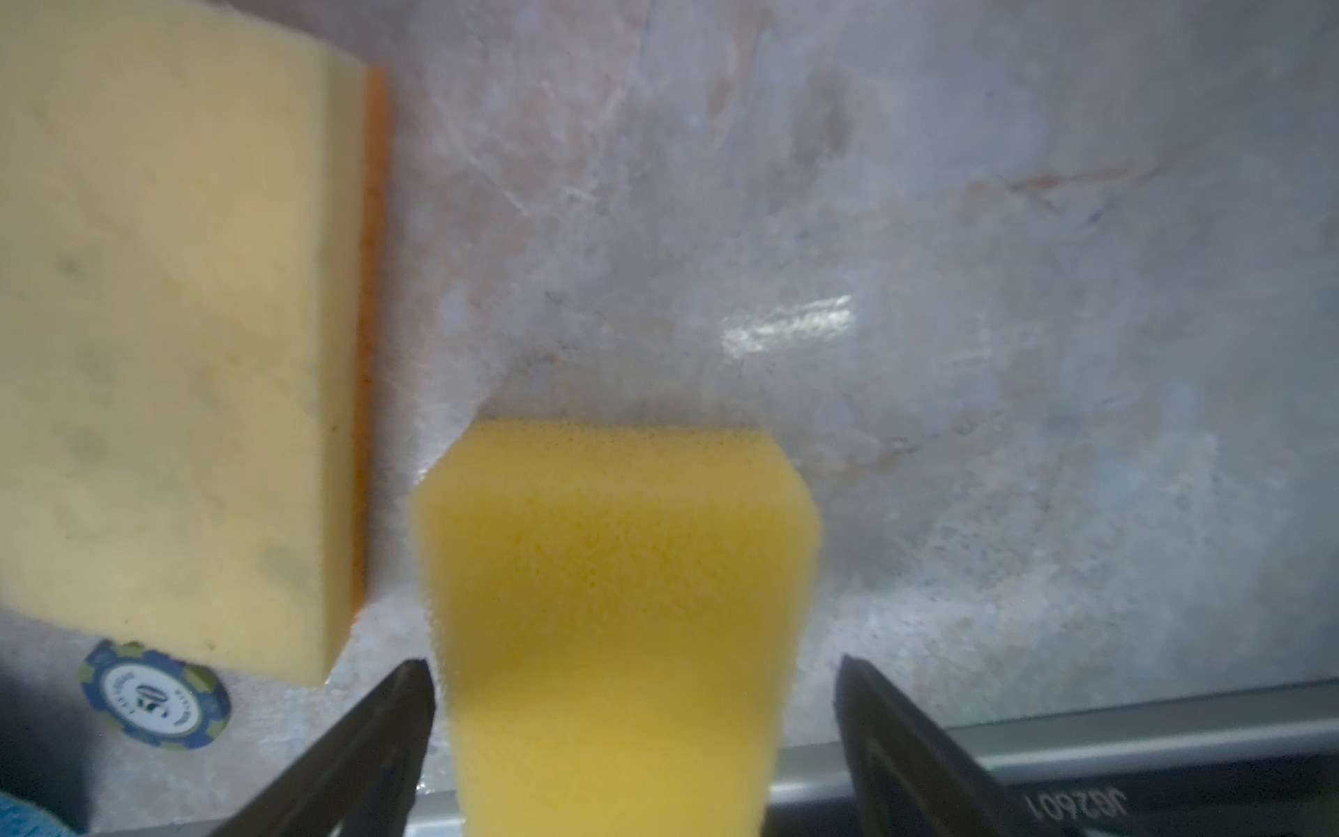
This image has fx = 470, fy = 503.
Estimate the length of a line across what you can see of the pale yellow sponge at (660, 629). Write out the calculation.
True size ~ 6.5 cm
Edges: (436, 629), (800, 629)
Size in pixels = 800 - 436 = 364 px
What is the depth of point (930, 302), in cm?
8.9
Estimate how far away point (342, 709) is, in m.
0.138
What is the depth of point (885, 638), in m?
0.119
